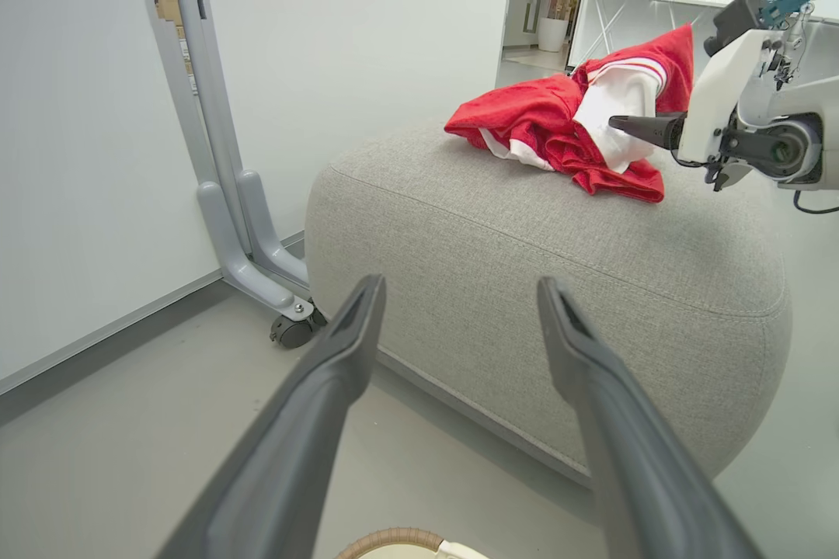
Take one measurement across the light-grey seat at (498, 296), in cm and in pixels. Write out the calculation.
Actual size ≈ 53.2 cm
Edge pixels: (306, 262), (790, 350)
Size in the image = sqrt((790 - 306)^2 + (350 - 262)^2) = 492 px
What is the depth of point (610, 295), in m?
0.325
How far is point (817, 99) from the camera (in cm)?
23.2
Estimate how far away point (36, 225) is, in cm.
43.9
